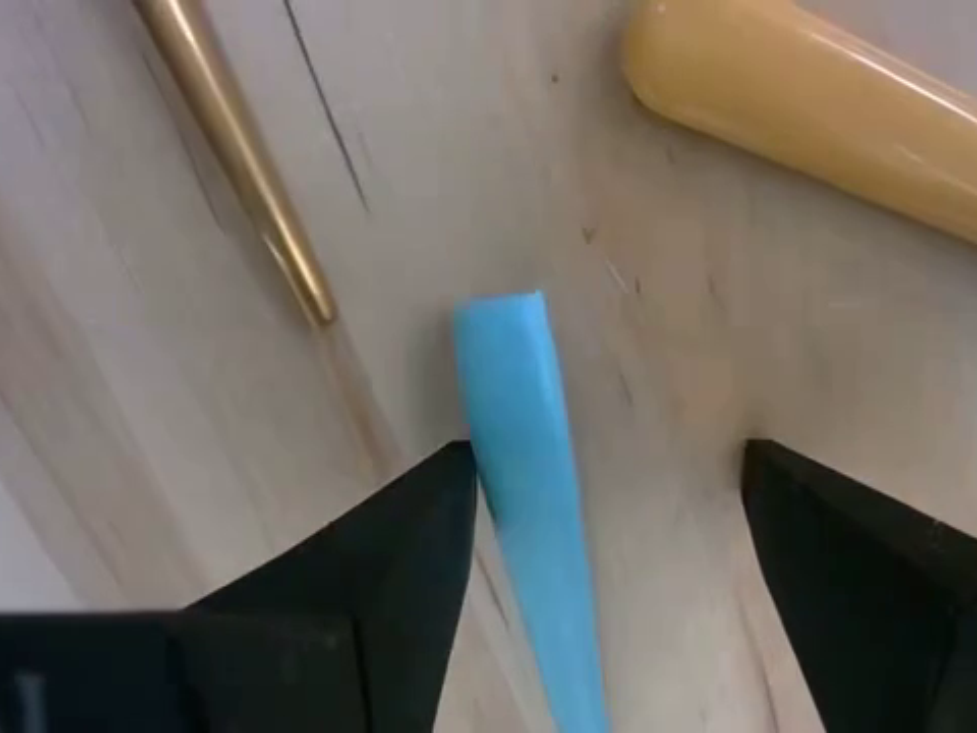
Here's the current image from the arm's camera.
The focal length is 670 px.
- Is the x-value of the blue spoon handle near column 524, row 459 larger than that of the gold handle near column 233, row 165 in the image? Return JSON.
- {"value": "yes"}
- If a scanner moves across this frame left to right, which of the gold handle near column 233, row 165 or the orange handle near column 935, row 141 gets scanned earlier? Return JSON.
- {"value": "the gold handle"}
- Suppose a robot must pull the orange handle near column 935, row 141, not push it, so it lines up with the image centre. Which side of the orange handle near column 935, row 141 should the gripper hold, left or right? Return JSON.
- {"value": "left"}
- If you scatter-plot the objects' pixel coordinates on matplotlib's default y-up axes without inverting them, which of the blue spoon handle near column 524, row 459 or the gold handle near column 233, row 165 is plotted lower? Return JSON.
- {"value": "the gold handle"}
